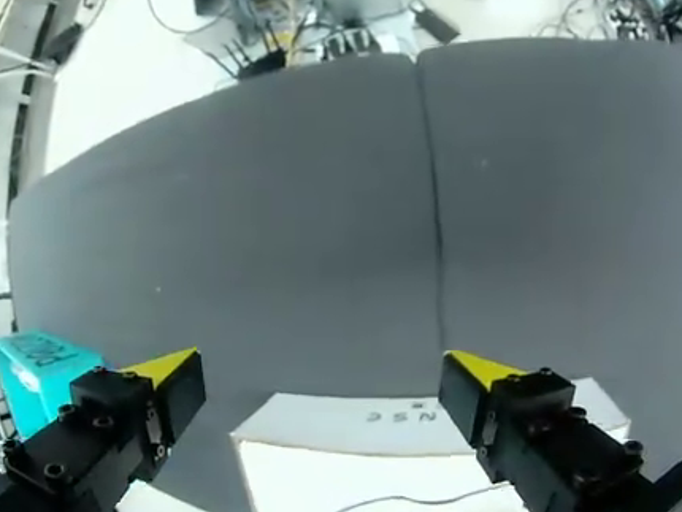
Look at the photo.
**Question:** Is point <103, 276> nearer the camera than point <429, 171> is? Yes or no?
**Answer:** No.

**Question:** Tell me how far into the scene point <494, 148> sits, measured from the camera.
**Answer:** 29.7 cm.

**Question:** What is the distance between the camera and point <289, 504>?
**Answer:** 36.2 cm.

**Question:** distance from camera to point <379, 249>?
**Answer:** 33.8 cm.

